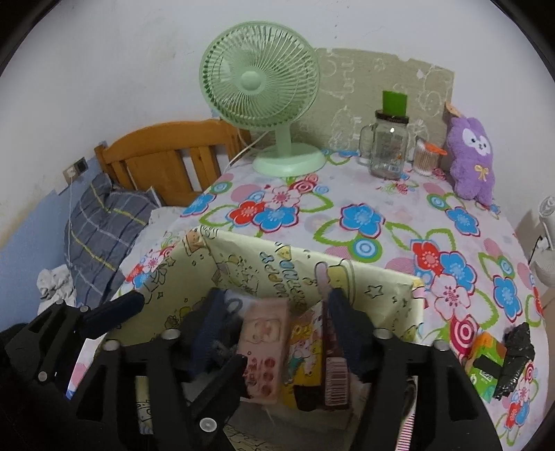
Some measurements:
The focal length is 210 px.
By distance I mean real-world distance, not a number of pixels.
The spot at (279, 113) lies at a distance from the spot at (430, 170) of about 38 cm.
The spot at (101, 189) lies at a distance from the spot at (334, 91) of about 114 cm.
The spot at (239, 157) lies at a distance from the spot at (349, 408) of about 61 cm.
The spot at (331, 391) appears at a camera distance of 10 cm.
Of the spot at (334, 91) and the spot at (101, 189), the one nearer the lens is the spot at (334, 91).
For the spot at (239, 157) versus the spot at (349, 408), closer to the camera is the spot at (349, 408).
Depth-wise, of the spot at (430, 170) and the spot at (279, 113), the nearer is the spot at (279, 113).
